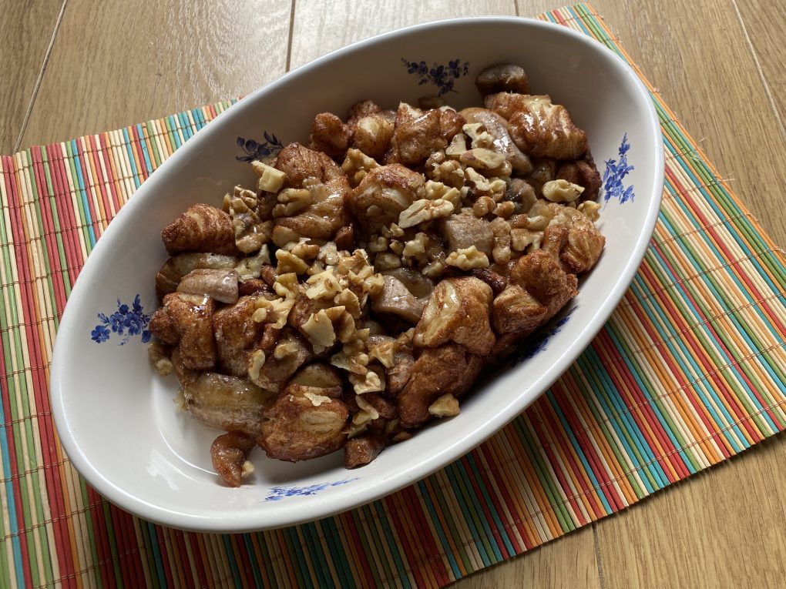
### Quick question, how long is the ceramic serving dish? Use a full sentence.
In real life, the ceramic serving dish is about 28.5 cm long.

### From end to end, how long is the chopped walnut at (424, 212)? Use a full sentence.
Physically, the chopped walnut at (424, 212) is about 2.3 cm in length.

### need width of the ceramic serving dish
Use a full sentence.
The ceramic serving dish is roughly 17.4 cm across.

